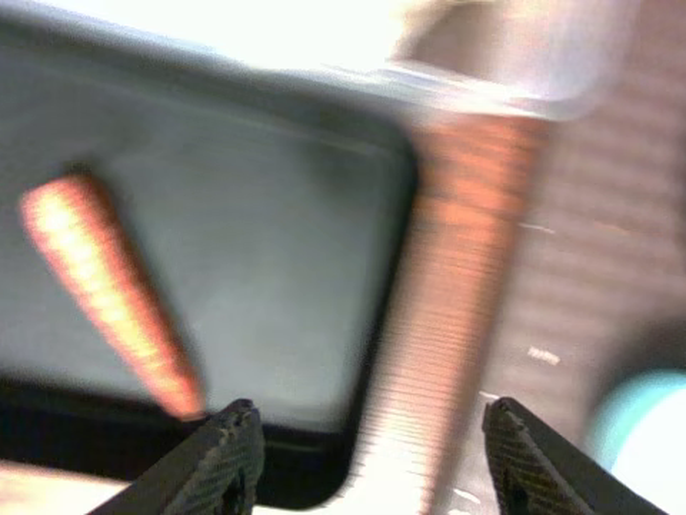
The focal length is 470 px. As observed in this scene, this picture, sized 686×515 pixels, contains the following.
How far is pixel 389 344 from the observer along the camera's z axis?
0.838 ft

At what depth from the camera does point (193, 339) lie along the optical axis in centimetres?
24.5

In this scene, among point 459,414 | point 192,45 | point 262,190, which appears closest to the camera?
point 192,45

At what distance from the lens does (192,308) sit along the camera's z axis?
0.800 ft

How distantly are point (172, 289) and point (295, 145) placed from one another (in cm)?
9.7

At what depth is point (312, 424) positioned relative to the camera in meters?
0.255

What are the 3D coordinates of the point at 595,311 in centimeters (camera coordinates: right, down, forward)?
(14.6, 3.1, 26.0)

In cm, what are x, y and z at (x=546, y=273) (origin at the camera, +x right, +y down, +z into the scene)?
(11.5, 0.9, 25.6)

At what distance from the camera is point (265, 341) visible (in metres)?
0.248

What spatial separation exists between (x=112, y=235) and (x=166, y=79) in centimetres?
7.8

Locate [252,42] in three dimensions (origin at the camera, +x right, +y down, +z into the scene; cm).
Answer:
(-4.0, -9.5, 20.8)

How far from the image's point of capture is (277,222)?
24.2cm

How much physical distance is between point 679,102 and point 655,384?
0.161 m

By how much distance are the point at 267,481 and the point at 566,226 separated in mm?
209

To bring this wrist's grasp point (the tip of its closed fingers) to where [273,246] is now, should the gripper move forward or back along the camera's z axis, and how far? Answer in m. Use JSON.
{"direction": "forward", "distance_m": 0.148}

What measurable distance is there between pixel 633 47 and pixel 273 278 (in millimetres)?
234

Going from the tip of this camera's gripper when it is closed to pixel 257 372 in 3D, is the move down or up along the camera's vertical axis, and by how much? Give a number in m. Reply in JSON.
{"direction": "down", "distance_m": 0.027}

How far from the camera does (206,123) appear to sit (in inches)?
9.23

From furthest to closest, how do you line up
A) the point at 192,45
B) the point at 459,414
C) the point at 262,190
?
1. the point at 459,414
2. the point at 262,190
3. the point at 192,45

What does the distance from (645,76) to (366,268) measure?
189 millimetres

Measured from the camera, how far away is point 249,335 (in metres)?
0.247

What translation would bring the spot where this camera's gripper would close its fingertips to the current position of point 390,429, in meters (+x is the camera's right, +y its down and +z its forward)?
(0.023, 0.063, 0.166)

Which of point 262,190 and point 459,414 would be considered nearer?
point 262,190

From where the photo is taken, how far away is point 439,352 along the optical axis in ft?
0.847

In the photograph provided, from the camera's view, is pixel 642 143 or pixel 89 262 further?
pixel 642 143

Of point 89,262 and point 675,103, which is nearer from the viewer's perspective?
point 89,262

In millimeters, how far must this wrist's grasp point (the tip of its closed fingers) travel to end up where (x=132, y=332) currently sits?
166
